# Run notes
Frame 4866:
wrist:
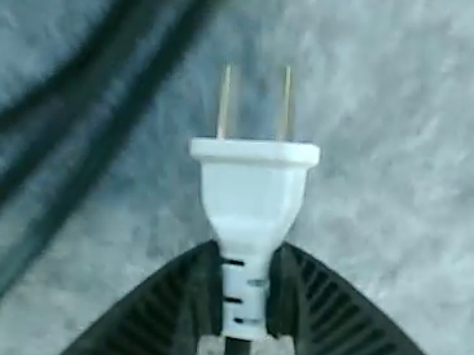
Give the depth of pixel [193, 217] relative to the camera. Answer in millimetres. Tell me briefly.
About 148 mm.
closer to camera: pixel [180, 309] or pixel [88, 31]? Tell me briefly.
Pixel [180, 309], it seems.
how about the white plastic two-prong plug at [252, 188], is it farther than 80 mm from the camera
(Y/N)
Y
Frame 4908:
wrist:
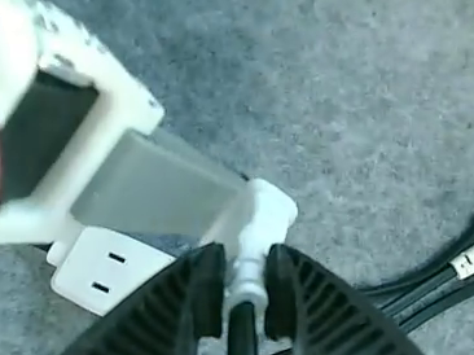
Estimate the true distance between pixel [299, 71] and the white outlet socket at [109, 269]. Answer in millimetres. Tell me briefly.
I get 123 mm.
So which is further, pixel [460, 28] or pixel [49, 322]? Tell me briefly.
Looks like pixel [460, 28].
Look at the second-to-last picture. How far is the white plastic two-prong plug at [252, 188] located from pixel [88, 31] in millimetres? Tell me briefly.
Somewhere around 59 mm.
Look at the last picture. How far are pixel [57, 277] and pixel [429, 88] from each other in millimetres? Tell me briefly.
It's about 184 mm.
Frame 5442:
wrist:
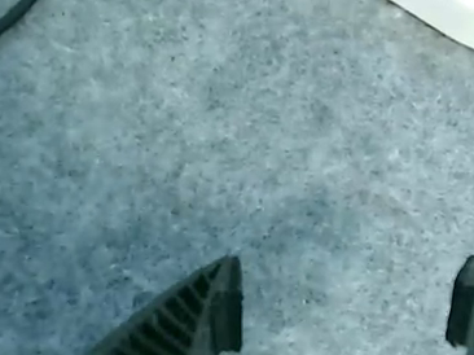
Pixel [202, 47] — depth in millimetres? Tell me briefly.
The camera is 179 mm from pixel [202, 47].
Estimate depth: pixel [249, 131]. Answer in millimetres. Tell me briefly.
Somewhere near 171 mm.
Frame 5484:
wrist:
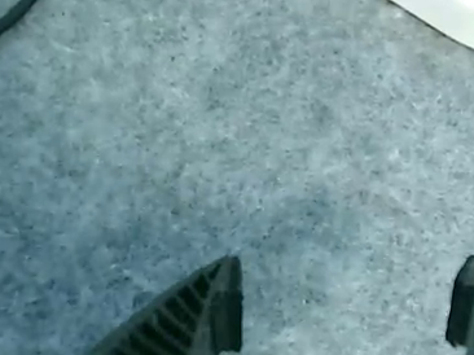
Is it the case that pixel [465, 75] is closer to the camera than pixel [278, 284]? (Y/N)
N
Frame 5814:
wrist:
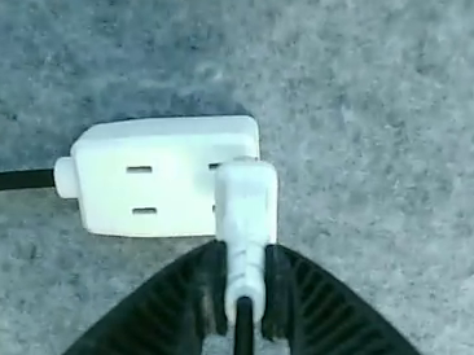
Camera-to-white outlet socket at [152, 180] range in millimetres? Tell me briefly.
That's 164 mm.
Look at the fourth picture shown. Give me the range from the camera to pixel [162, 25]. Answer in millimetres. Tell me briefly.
The depth is 179 mm.
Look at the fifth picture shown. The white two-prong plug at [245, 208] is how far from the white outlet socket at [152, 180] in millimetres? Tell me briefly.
I get 38 mm.
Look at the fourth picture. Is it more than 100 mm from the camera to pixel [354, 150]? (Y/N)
Y
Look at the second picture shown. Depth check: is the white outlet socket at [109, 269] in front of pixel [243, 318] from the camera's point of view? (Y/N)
N
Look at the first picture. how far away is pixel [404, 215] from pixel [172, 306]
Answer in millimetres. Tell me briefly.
About 67 mm apart.
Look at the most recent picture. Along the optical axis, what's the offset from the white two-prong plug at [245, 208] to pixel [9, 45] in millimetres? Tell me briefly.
37 mm more distance.
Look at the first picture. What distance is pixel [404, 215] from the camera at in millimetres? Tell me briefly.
Around 146 mm.
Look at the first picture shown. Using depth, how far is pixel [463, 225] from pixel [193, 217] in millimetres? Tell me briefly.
69 mm or so.
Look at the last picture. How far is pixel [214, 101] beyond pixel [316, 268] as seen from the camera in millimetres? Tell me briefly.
Estimated 49 mm.
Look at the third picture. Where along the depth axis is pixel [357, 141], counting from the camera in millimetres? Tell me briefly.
Roughly 173 mm from the viewpoint.
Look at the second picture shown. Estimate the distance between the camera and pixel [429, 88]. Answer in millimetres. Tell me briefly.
It's about 274 mm away.
